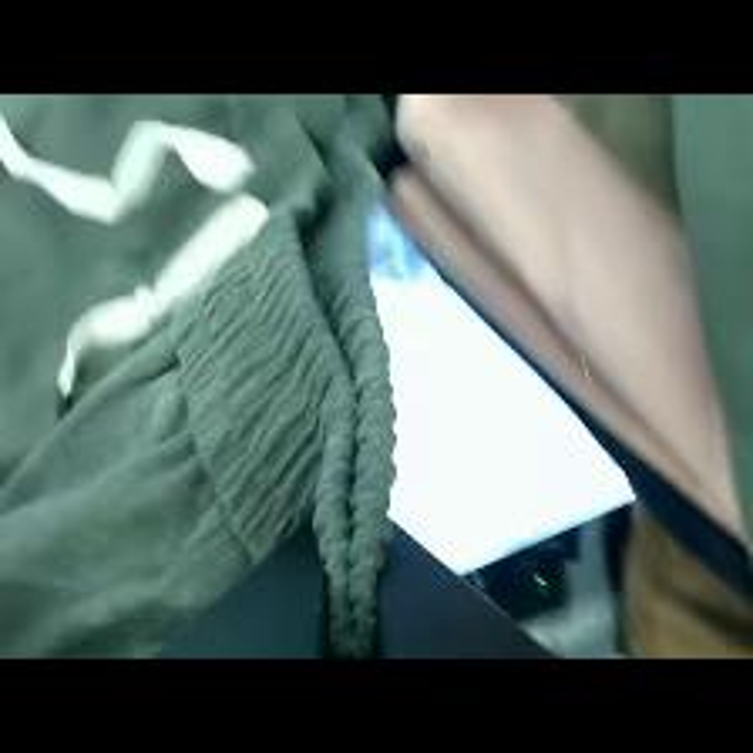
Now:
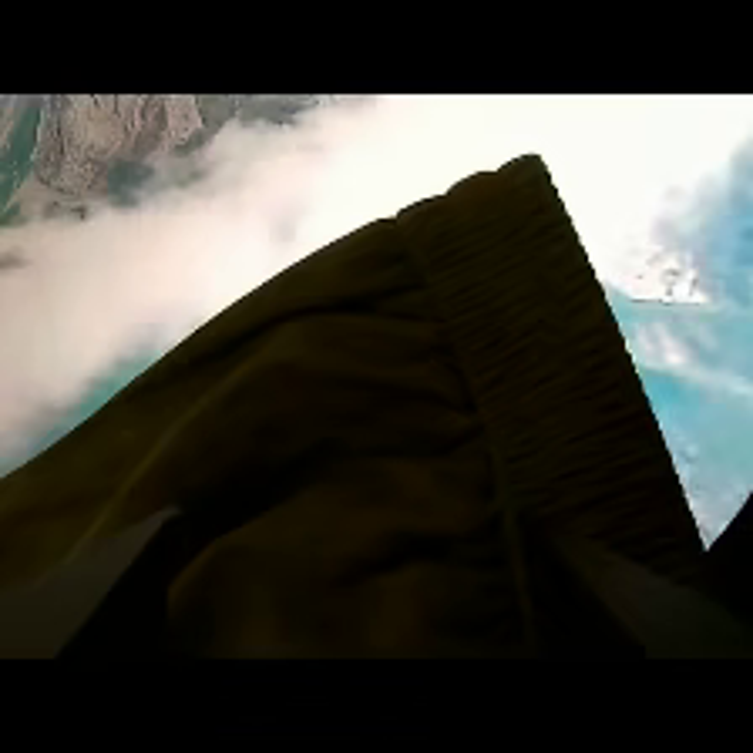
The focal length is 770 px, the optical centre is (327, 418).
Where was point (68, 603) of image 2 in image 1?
on the gripper
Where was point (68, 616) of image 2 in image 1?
on the gripper
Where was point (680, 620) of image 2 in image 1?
on the gripper
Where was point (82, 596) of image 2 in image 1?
on the gripper
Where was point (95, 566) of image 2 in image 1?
on the gripper
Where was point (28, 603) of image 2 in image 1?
on the gripper
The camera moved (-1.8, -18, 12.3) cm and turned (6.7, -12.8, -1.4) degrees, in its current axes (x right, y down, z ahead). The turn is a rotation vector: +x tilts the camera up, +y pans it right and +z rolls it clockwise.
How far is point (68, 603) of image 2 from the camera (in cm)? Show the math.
In image 1: it moves with the camera, so can't triangulate
Depth: about 12.1 cm
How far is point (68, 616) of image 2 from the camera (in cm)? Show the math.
In image 1: it moves with the camera, so can't triangulate
Depth: about 11.7 cm
